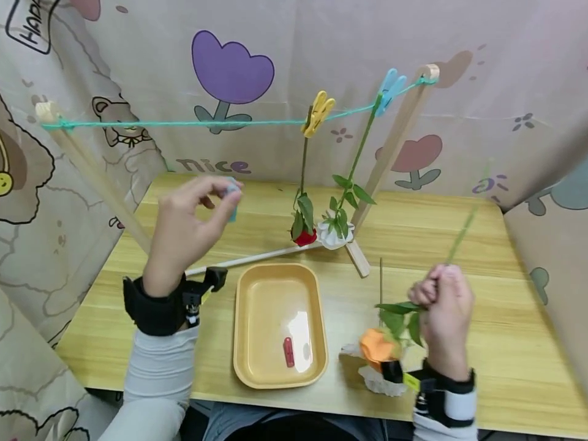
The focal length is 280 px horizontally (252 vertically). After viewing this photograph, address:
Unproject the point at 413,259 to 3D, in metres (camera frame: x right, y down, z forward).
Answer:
(0.288, 0.104, 0.674)

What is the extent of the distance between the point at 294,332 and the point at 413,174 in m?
0.527

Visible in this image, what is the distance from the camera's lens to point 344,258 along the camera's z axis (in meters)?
0.675

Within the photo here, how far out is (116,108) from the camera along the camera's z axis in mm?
586

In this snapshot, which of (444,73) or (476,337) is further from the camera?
(476,337)

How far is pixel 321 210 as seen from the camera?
878 mm

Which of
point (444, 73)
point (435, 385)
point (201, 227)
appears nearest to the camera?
point (201, 227)

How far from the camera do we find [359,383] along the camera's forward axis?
52.2 centimetres

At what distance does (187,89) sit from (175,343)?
1.617 feet

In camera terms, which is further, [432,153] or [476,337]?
[432,153]

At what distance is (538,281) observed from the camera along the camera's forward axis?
637 mm

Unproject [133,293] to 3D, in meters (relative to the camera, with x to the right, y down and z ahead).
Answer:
(-0.165, 0.084, 0.287)

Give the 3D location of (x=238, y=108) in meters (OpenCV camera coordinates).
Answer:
(-0.113, -0.254, 0.574)

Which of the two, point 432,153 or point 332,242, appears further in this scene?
point 432,153

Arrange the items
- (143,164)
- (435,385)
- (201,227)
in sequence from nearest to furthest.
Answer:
1. (201,227)
2. (435,385)
3. (143,164)

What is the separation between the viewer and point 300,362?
52.3 cm

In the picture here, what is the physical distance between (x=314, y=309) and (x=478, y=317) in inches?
13.78

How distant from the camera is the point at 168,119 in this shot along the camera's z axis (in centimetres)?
60.5

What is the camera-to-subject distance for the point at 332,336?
1.853 ft

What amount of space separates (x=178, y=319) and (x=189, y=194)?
0.153 meters

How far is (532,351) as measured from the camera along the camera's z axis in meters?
0.554

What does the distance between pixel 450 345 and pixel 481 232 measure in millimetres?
538

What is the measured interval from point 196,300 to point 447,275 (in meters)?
0.302
